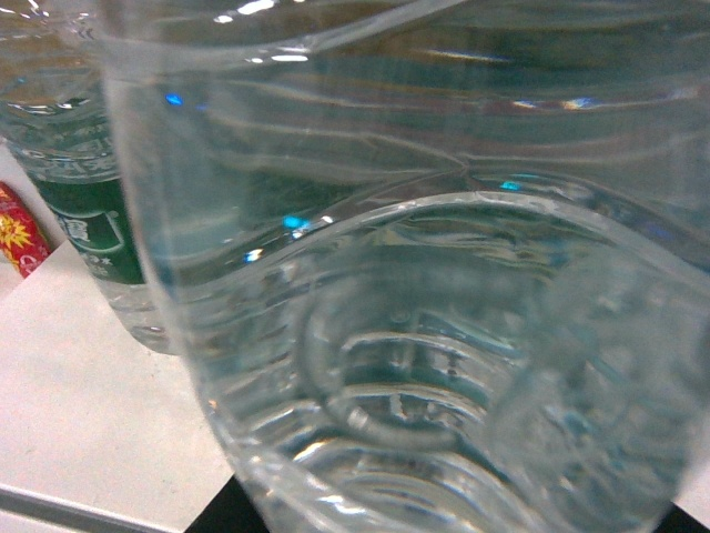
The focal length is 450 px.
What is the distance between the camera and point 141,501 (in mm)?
195

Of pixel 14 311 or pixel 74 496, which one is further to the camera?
pixel 14 311

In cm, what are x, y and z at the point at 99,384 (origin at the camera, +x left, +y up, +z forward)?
(14.5, -6.0, 23.9)

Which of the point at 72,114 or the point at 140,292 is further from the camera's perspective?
the point at 140,292

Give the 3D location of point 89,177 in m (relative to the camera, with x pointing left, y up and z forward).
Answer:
(0.105, 0.037, 0.166)

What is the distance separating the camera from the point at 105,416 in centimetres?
22.5

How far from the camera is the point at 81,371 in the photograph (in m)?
0.245

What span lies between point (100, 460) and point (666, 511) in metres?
0.228

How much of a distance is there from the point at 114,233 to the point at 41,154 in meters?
0.037

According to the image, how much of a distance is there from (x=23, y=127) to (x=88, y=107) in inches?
1.01

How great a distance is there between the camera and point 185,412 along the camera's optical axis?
226 mm

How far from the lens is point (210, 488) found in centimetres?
19.9

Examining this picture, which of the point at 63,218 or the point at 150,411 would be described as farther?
the point at 150,411

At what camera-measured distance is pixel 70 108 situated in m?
0.152

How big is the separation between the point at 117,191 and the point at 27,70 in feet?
0.151

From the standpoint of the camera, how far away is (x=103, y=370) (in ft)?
0.804

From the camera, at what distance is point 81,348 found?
0.256 metres
